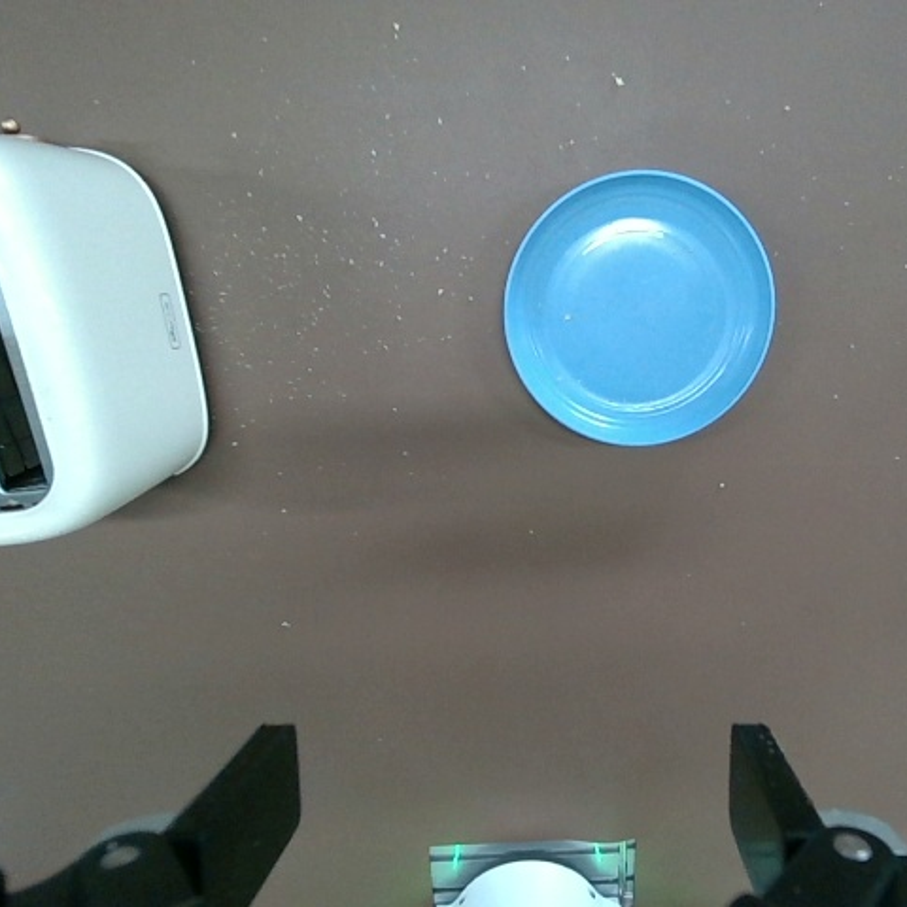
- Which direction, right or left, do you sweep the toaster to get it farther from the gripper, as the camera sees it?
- left
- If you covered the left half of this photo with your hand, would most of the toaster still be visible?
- no
